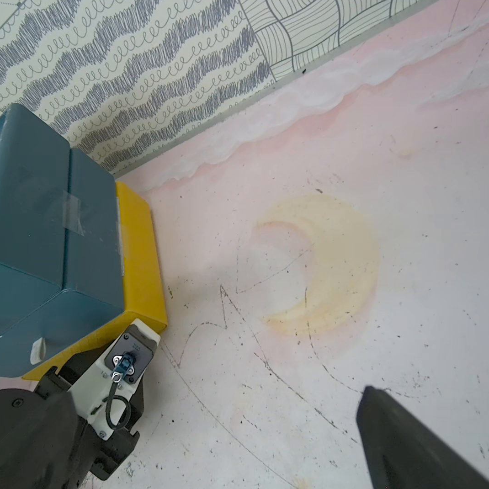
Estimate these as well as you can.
* **left or right the yellow lowest drawer at pixel (142, 250):** left
* **TCP to the yellow lowest drawer at pixel (142, 250) along tool axis (inches):** 11.7
